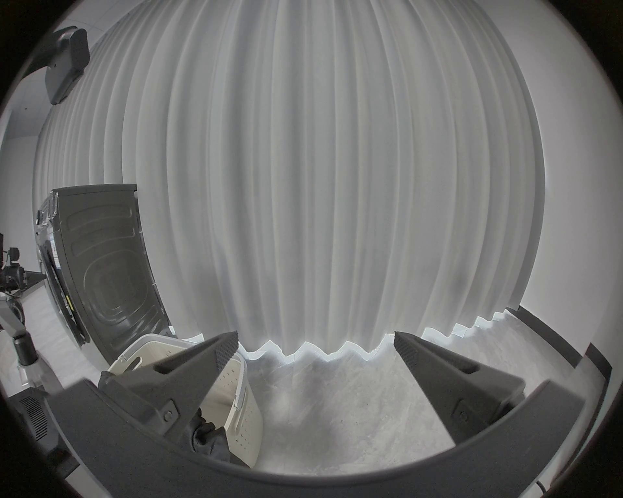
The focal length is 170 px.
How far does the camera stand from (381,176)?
1.742 feet

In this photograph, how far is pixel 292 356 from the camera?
0.730 m

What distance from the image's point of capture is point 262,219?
59.2cm

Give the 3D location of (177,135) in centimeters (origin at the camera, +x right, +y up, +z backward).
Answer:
(-50.0, 42.3, -45.2)

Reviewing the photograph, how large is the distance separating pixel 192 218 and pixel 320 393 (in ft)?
2.805

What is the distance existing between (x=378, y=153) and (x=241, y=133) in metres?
0.474

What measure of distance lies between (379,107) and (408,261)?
0.584 metres

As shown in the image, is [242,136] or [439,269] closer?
[242,136]

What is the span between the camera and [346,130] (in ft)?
1.527

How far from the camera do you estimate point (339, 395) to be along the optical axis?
1.737 feet

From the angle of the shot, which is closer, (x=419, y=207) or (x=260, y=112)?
(x=260, y=112)

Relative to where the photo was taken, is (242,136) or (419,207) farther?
(419,207)

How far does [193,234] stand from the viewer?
0.592m

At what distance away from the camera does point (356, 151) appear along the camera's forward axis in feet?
1.641

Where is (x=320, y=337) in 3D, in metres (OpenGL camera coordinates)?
(0.040, -0.403, -0.719)

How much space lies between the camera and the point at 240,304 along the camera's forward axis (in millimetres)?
631

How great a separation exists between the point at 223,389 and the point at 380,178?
88.6cm

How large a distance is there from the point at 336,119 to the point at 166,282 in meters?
0.978

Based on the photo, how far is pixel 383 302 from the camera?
0.626m

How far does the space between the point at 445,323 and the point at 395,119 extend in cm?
97.6

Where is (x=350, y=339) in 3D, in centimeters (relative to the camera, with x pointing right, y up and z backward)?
(18.8, -44.4, -76.2)
